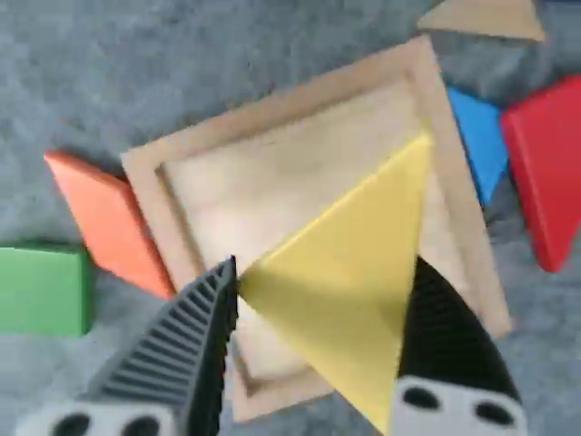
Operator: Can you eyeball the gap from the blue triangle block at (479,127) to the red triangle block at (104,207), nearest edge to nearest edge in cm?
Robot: 12.4 cm
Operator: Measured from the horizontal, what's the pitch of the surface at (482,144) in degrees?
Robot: 4°
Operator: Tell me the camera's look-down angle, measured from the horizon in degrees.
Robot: 81°
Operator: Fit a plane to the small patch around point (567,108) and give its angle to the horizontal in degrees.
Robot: 11°
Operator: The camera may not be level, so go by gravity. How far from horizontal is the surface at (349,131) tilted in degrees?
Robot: 15°
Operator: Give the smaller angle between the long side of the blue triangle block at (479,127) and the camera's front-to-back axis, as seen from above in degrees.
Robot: 16°
